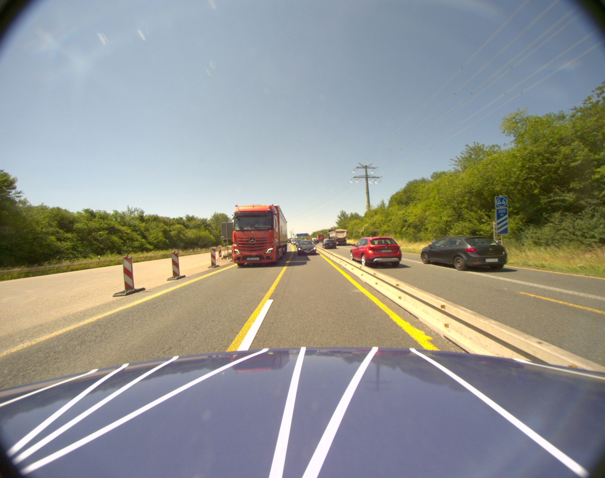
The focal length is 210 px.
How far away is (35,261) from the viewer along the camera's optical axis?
22.9 m

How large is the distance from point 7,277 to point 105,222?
18.8 m

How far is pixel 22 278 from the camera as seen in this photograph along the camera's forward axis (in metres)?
17.7

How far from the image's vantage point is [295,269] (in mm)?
11665

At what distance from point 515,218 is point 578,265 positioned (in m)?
5.20

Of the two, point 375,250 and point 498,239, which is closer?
point 375,250

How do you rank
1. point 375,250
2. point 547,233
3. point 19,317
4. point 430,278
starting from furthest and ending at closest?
point 547,233 > point 375,250 > point 430,278 > point 19,317

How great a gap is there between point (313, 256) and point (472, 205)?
13840mm

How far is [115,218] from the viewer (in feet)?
123

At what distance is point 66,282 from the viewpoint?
1280cm

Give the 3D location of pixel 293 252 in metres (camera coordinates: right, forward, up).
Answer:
(-1.23, 25.51, -1.39)

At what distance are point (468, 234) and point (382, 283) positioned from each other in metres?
15.5

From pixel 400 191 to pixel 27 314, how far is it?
4650 cm

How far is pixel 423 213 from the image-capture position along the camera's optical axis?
23.5 metres

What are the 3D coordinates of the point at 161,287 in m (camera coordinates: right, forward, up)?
(-5.57, 8.32, -1.81)

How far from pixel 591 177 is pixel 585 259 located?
4.23m

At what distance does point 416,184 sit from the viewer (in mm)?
38305

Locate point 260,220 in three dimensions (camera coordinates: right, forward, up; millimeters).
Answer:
(-2927, 14272, 1378)

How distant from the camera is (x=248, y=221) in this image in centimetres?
1424

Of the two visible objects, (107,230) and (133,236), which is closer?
(107,230)

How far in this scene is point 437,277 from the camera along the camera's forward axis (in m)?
8.23

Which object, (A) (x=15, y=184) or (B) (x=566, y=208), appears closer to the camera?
(B) (x=566, y=208)

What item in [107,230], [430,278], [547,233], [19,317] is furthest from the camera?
[107,230]
